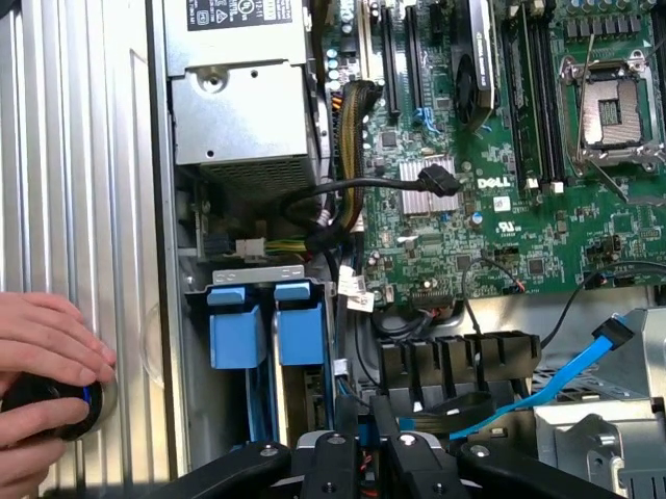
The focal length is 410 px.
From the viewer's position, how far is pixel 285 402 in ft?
0.651

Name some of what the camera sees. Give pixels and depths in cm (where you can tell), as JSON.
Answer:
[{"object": "blue cable", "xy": [545, 392]}, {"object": "black knob", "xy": [77, 428], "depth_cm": 32.4}]

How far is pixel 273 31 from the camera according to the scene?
19.3 cm

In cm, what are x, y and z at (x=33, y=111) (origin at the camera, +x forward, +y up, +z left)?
(37.2, 13.1, 27.5)

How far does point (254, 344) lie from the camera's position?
197 mm

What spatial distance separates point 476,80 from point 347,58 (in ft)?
0.391

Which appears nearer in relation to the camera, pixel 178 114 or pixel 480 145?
pixel 178 114

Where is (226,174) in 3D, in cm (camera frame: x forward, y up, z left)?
(21.2, 4.2, 5.5)

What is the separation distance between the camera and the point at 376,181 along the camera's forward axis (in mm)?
244

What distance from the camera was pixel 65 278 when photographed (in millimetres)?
362

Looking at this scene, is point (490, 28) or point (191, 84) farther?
point (490, 28)

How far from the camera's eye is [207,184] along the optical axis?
8.71 inches

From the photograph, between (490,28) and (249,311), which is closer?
(249,311)

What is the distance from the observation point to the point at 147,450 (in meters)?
0.351

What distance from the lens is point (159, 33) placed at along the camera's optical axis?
0.192m

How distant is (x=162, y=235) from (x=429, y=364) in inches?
6.75

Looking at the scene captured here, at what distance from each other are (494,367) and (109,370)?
0.303 metres

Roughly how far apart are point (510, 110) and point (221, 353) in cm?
29.7
